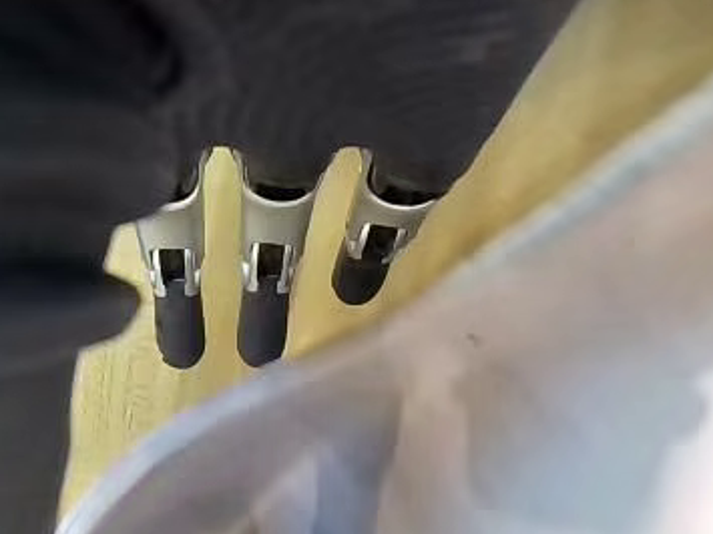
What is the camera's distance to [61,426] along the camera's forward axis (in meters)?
0.05

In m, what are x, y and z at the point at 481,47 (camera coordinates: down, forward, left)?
(-0.023, 0.075, -0.013)

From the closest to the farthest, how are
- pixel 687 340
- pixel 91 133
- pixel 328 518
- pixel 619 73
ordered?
pixel 91 133 < pixel 687 340 < pixel 328 518 < pixel 619 73

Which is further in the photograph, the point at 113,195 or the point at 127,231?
the point at 127,231

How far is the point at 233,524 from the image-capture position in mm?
163

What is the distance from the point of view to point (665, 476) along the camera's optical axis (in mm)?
129

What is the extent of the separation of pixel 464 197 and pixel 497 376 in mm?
61

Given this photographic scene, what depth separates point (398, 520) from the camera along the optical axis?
0.486 ft

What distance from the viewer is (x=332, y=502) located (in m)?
0.15

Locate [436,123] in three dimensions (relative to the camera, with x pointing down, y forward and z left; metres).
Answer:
(-0.018, 0.088, -0.010)

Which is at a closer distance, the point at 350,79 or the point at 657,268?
the point at 350,79

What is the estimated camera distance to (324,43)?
6.8cm

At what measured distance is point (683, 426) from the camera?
131 millimetres

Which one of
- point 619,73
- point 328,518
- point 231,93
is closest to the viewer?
point 231,93

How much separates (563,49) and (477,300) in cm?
7.8

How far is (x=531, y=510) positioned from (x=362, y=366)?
0.159ft

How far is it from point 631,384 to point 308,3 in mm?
112

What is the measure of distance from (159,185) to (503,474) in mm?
109

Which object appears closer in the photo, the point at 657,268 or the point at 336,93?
the point at 336,93

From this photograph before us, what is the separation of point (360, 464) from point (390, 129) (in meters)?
0.09

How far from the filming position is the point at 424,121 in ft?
0.28

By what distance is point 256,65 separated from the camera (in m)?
0.07

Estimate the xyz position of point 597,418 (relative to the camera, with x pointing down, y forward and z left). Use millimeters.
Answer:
(33, 139, -51)
